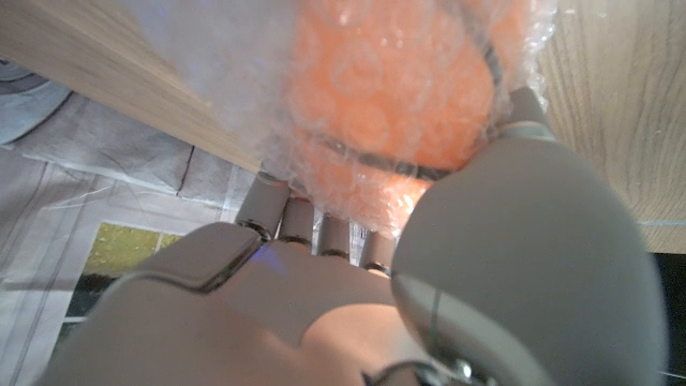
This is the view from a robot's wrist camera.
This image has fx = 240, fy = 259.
what is distance of point (210, 163) to the camera
Use centimeters. Roughly is fine.
Around 45cm.
How far off is point (220, 214) from whoever took this picture? Use centimeters. Roughly is fine.
Around 45cm.
How far from point (218, 130) is point (130, 195)? Use centimeters. Roughly is fine.
Around 17cm.
